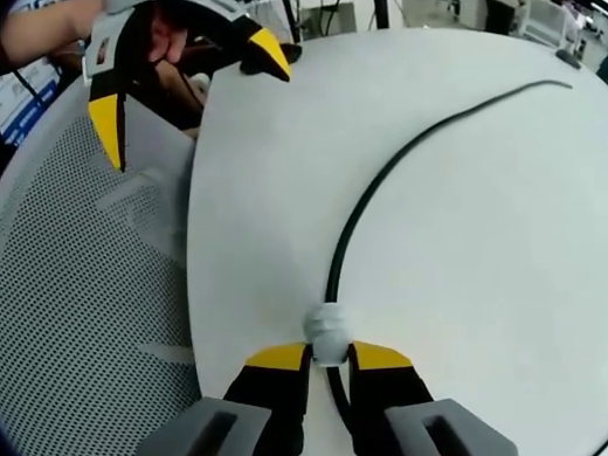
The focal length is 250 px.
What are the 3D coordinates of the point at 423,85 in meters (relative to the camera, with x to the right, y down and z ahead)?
(0.136, -0.165, 0.228)

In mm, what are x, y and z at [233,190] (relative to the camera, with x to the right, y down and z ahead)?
(-59, -31, 198)

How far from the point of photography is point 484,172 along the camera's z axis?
0.155m

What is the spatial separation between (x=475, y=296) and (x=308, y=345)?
99mm

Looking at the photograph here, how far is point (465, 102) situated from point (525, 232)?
16.4cm

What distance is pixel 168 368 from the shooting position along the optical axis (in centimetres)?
14.2

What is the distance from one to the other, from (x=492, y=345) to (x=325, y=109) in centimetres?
24.6

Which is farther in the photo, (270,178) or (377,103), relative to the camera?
(377,103)

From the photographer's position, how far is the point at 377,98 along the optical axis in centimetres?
22.6

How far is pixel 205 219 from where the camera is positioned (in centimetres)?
18.9

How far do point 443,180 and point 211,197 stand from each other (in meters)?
0.187

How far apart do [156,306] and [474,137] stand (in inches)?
12.13

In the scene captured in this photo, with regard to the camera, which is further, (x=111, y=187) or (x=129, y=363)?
(x=111, y=187)

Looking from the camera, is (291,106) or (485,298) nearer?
(485,298)

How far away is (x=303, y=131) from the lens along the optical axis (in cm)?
21.8

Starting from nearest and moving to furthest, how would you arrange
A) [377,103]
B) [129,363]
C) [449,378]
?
[449,378]
[129,363]
[377,103]

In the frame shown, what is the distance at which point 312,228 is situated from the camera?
6.42 inches

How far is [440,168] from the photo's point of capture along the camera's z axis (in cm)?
16.5

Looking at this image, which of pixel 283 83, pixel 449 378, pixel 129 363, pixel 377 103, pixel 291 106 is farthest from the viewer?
pixel 283 83

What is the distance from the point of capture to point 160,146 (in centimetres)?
22.4

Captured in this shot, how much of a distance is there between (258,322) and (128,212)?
14.8cm

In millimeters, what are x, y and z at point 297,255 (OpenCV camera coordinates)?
(-4, 17, 155)

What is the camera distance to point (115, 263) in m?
0.151
